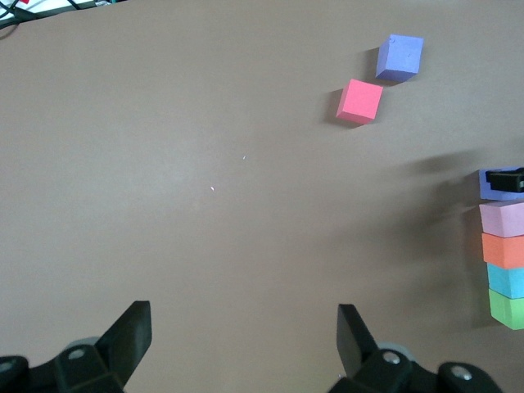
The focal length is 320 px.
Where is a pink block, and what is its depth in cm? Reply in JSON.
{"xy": [361, 96], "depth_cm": 56.9}
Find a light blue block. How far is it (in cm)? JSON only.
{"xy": [401, 51], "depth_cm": 56.5}
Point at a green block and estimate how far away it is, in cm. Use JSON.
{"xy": [506, 310], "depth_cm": 61.2}
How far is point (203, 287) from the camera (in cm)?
66.3
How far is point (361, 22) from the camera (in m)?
0.619
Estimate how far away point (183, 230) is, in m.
0.654
